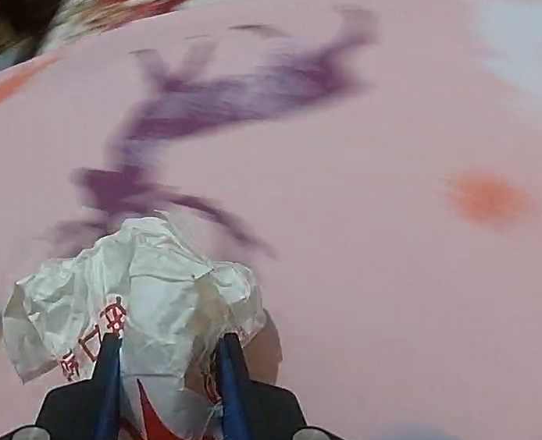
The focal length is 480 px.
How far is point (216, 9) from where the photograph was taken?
38.1 cm

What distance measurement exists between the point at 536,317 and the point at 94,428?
149 millimetres

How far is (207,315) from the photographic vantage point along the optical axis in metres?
0.107

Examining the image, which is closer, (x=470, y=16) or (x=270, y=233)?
(x=270, y=233)

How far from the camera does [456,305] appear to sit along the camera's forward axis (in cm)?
16.3

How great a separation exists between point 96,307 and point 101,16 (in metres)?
0.615

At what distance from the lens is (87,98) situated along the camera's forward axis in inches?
12.80

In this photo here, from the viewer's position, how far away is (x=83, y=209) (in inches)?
9.50

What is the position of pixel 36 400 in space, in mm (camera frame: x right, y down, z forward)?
(-93, 75, 169)

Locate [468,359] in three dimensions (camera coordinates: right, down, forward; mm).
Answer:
(69, 45, 149)

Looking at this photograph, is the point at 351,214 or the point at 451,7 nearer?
the point at 351,214

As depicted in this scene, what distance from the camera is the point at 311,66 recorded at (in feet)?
0.929

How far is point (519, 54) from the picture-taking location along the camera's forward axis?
0.250 meters

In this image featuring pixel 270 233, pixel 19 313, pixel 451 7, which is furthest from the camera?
pixel 451 7

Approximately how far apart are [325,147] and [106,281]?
5.34 inches

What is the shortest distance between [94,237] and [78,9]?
1.996 ft

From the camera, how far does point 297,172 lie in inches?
8.79

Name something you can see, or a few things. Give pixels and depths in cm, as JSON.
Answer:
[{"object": "crumpled white plastic bag", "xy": [137, 290], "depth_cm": 11.5}]
